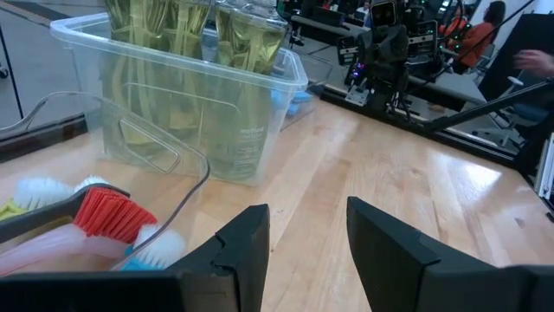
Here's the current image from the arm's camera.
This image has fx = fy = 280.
(1) Depth estimate for pixel (153, 217), please. Round it. Write numbers in words.
Solution: Twenty-four centimetres
(2) Between pixel (16, 20) and pixel (537, 224), which is further from where the shot was taken?
Solution: Pixel (16, 20)
(3) Which is closest to the camera between pixel (512, 153) and pixel (281, 236)?
Solution: Pixel (281, 236)
(4) In this picture, how far from the camera is pixel (276, 29)? Round it. Write numbers in words.
Solution: Twenty-nine centimetres
(5) At what distance from the camera does pixel (367, 144) appear? Round it. Write numbers in words.
Solution: Fifty-eight centimetres
(6) how far is it pixel (16, 20) to pixel (276, 29)
Round it. Write numbers in words.
Solution: Four hundred forty-seven centimetres
